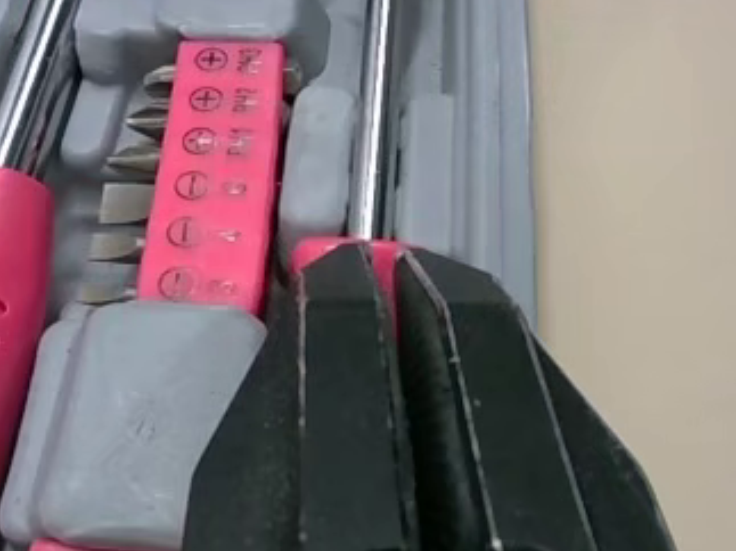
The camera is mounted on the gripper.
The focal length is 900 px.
Q: Which one's nearer, the spot at 693,436 or the chrome-shafted driver seen at 379,26?
A: the spot at 693,436
Q: I need to know which of the spot at 55,35 and the spot at 714,392 is farther from the camera.
A: the spot at 55,35
Q: Tell me how far into the scene the pink bit strip seen at 219,160 sits, measured from the camera. In cm, please.
A: 11.6 cm
Q: Find the depth of the spot at 181,174. In cm, please.
A: 11.6 cm
Q: Tell me how far into the scene the spot at 140,536 sits, measured from the camera. In cm, please.
A: 8.7 cm
Q: Which object has the greater depth, the spot at 345,37 or the spot at 716,333?
A: the spot at 345,37
